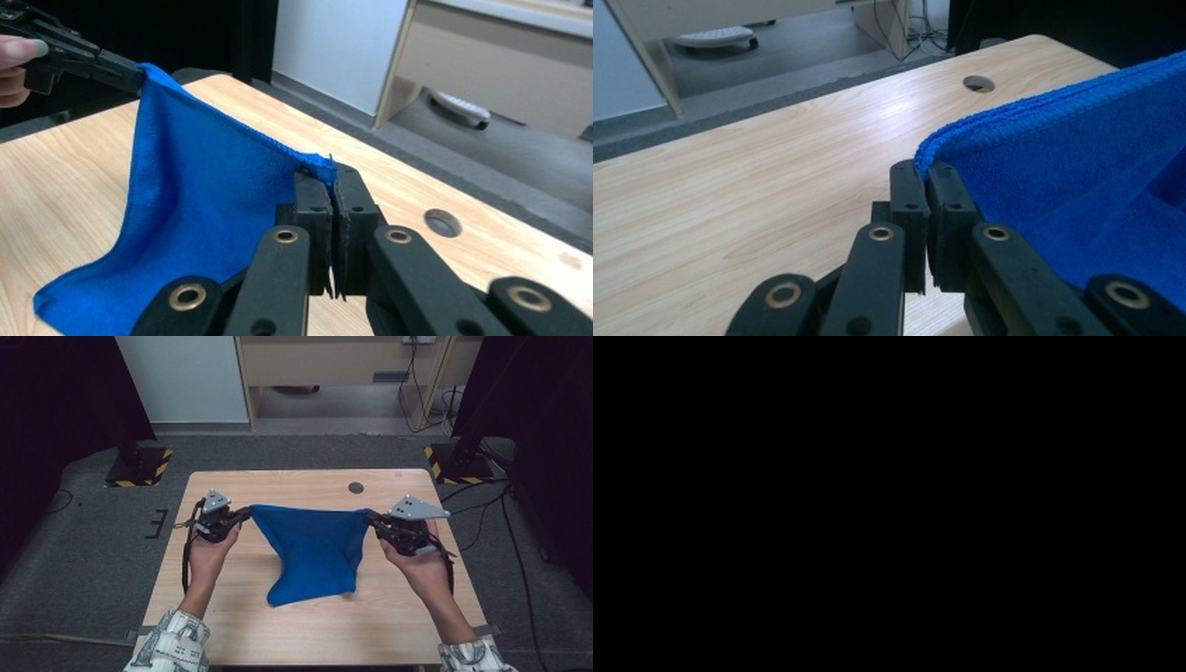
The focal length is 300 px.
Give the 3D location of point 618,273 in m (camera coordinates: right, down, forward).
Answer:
(-0.218, 0.085, 0.242)

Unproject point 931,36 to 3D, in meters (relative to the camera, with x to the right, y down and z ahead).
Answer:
(0.267, -0.839, 1.918)

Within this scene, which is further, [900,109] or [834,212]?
[900,109]

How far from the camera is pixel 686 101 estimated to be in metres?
1.37

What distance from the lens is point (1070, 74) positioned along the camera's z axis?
498 millimetres

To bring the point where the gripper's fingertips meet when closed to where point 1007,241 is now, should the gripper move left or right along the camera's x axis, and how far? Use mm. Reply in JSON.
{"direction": "right", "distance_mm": 17}

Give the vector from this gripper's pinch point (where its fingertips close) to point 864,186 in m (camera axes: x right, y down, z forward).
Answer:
(-0.035, 0.012, 0.201)

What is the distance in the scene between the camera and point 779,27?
1928 millimetres

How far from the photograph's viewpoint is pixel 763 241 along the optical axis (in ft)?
0.88

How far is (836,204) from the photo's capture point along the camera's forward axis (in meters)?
0.30

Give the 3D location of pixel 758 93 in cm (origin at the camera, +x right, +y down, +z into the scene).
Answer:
(-62.1, -35.5, 143.1)

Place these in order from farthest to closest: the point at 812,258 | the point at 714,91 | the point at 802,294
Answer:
1. the point at 714,91
2. the point at 812,258
3. the point at 802,294

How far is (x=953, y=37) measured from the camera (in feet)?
5.13

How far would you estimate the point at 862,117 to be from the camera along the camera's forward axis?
396mm

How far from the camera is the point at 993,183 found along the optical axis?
16.1 cm

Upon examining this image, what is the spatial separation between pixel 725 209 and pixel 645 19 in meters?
1.19

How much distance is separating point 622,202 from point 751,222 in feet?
0.42

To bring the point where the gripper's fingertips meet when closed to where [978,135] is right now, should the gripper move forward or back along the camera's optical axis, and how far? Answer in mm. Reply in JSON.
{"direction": "forward", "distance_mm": 20}

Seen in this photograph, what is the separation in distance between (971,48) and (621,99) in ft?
5.12

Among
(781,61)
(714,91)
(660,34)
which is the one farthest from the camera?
(781,61)

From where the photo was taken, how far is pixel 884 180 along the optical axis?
0.32 metres

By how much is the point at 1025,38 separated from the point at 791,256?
1.901 ft

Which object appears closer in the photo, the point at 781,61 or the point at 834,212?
the point at 834,212

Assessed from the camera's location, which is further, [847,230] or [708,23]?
[708,23]

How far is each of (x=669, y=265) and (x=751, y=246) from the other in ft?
0.21

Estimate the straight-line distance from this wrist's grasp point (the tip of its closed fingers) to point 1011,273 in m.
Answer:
0.06

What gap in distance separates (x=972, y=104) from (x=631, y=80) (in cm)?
130.6
